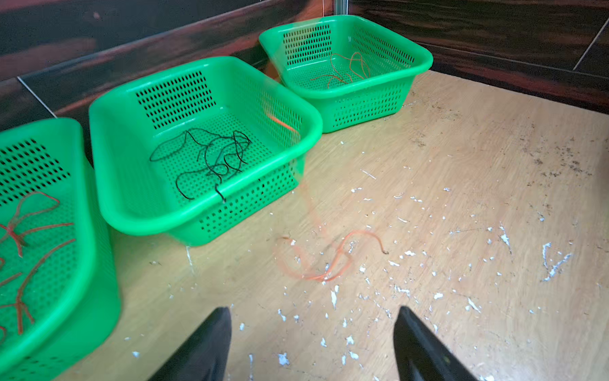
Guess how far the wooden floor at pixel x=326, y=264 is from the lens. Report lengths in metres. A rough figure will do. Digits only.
0.27

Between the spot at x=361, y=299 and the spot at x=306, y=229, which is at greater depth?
spot at x=306, y=229

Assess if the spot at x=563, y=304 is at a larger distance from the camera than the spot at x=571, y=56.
No.

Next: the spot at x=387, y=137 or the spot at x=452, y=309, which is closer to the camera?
spot at x=452, y=309

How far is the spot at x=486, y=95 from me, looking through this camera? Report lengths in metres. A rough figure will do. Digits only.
0.47

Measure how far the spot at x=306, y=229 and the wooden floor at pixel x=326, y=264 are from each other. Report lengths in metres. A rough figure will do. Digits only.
0.05

